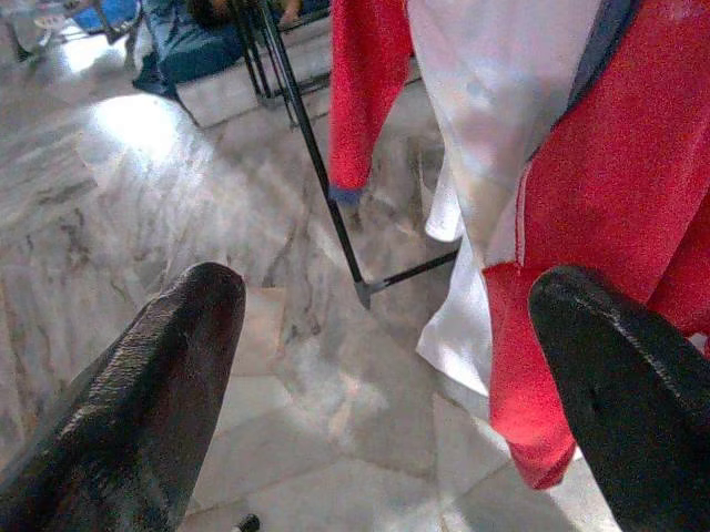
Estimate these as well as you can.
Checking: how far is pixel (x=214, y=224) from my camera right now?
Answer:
Roughly 108.9 cm
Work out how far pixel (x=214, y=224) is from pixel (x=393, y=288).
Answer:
Roughly 47.6 cm
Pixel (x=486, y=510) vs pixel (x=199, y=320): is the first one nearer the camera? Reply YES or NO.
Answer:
NO
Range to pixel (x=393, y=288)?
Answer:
Roughly 90.7 cm
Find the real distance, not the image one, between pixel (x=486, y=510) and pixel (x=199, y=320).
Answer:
Roughly 72.1 cm
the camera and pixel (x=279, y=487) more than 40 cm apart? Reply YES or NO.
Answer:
YES
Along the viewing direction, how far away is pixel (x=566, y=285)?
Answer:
Roughly 8.9 cm
